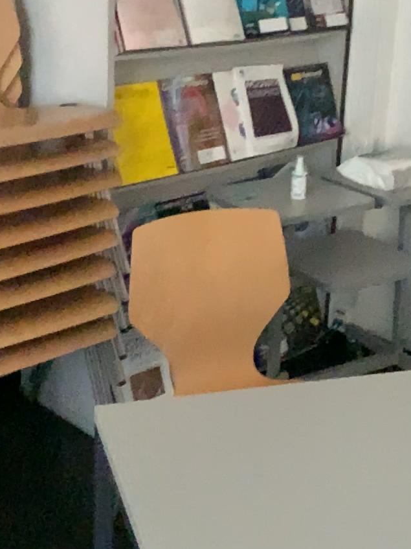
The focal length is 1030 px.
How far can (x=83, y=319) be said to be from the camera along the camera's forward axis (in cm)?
268

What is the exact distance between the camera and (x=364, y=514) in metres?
1.53

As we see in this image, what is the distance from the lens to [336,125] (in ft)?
11.3

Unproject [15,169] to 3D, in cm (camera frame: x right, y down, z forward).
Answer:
(-44, -25, 243)

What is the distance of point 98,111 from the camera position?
2.76m

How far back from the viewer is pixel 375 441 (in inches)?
68.1

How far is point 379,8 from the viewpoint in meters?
3.29

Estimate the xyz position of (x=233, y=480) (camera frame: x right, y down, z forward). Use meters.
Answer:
(0.04, 0.31, 1.61)

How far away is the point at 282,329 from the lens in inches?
108

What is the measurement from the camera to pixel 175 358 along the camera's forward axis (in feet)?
8.32

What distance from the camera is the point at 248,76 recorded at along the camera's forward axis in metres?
3.13
